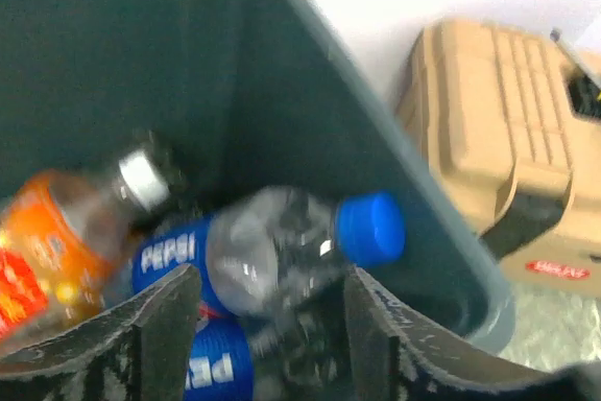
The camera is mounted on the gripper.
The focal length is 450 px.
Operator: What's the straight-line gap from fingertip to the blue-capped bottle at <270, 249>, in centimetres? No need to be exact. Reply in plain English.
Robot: The blue-capped bottle at <270, 249> sits 7 cm from the gripper's fingertips.
